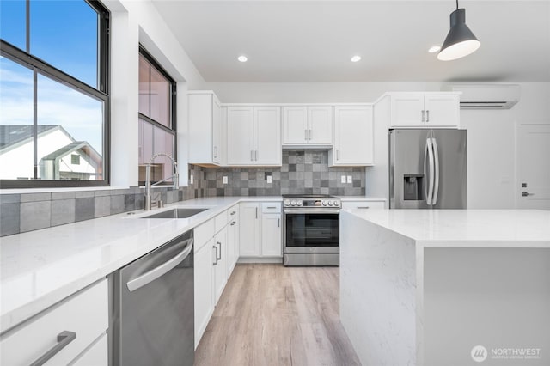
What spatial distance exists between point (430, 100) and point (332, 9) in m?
1.91

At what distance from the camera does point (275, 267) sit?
3314 mm

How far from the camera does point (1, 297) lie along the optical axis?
1.61 feet

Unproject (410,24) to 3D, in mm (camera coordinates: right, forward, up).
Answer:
(1356, 2533, 1589)

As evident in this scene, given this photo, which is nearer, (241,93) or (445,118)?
(445,118)

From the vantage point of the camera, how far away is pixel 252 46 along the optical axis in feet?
9.62

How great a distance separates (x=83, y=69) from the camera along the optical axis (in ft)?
5.40

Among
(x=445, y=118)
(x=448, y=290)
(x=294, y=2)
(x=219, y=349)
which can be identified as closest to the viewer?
(x=448, y=290)

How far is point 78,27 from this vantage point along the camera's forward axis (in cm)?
162

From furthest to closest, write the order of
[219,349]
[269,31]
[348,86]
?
[348,86] → [269,31] → [219,349]

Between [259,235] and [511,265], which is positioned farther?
[259,235]

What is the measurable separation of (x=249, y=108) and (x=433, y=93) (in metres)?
2.49

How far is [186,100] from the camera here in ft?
10.3

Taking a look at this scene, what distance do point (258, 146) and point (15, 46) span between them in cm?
272

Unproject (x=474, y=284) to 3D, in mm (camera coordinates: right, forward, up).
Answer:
(866, 1096, -441)

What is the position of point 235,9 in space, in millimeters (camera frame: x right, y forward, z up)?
(-357, 2311, 1583)

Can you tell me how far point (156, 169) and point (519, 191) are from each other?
5.33m

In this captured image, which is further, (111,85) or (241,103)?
(241,103)

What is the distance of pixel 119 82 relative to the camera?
1.84 meters

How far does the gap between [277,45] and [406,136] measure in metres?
1.93

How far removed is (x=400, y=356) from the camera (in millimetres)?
1008

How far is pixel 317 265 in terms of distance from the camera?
3.31 m

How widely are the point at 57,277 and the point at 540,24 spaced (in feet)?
13.7
